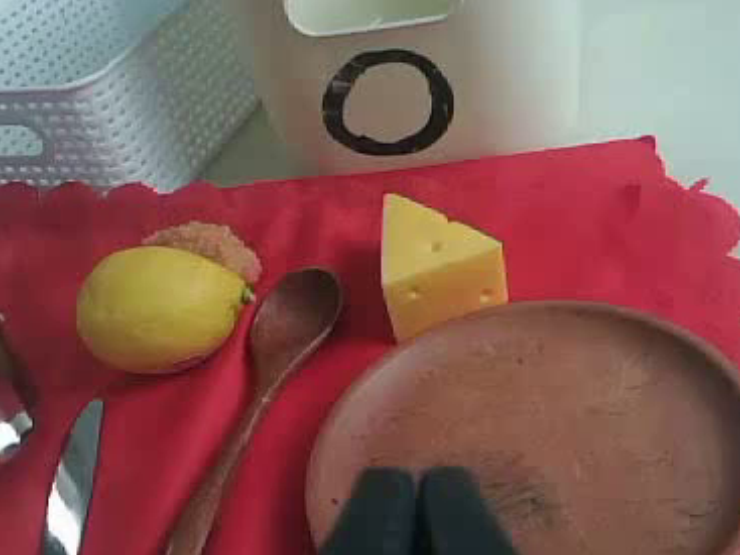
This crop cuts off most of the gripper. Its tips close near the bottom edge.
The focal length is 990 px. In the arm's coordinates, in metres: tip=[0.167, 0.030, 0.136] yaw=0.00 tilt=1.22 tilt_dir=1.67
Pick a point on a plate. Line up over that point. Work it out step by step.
Plate: at (577, 449)
Going straight down, the gripper lands: below the picture
Gap right in the picture: about 0.020 m
Gap up in the picture: about 0.139 m
Picture right, in the arm's axes = (cos(yaw), sin(yaw)) = (cos(0.00), sin(0.00)) = (1.000, 0.000)
Picture up, in the arm's axes = (-sin(yaw), cos(yaw)) = (0.000, 1.000)
Move = gap right * picture right + gap up * picture up = 0.020 * (1.000, 0.000) + 0.139 * (0.000, 1.000) = (0.020, 0.139) m
New position = tip + move = (0.167, 0.030) + (0.020, 0.139) = (0.187, 0.169) m
Distance to move = sqrt(0.020^2 + 0.139^2) = 0.140 m
Lined up before moving (within 0.02 m)? 0.140 >= 0.02, so no
